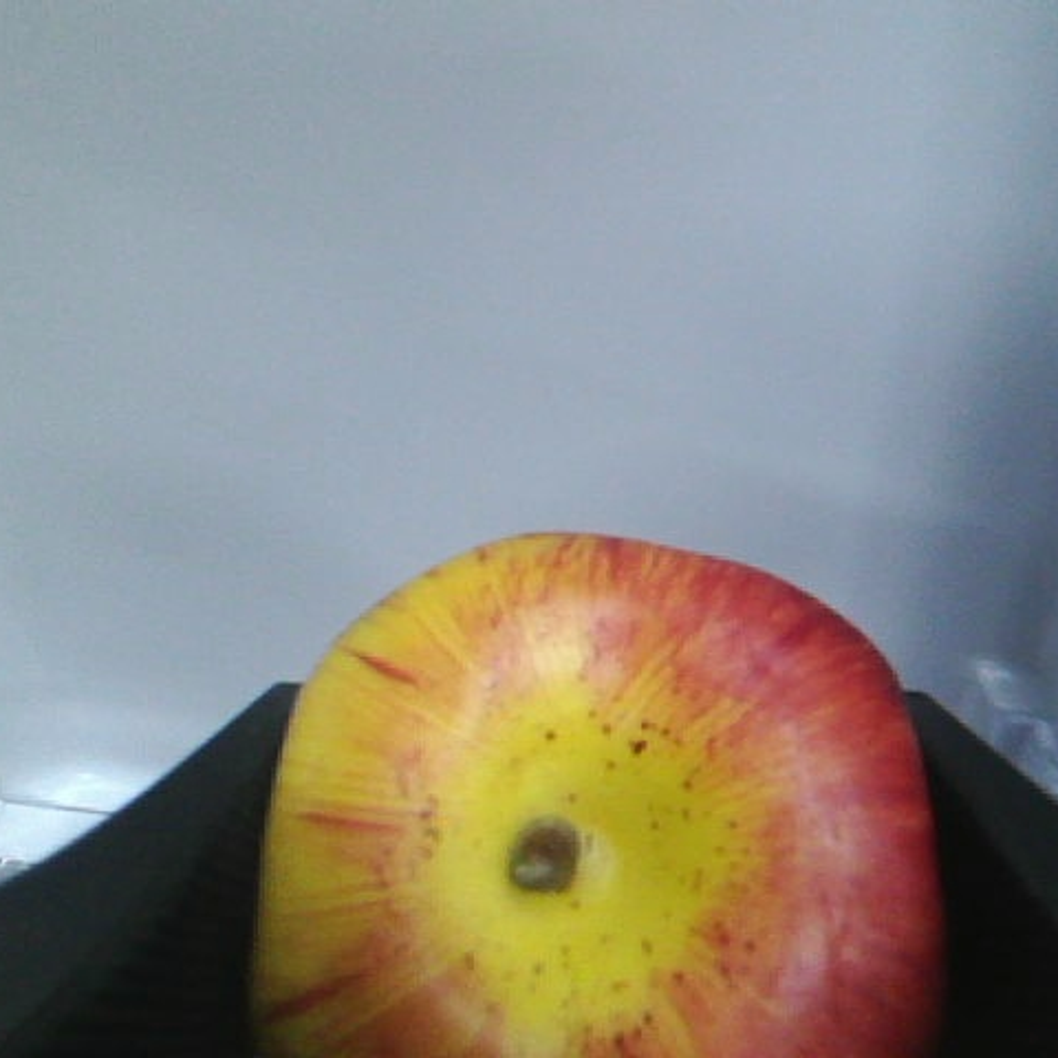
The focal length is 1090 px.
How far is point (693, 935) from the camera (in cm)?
8.5
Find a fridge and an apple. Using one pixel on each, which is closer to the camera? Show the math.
Fridge: pixel (902, 307), depth ≈ 19.5 cm
Apple: pixel (598, 805), depth ≈ 9.0 cm
Depths: 9.0 < 19.5
Answer: apple
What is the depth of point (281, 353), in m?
0.22
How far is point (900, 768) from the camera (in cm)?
9.7
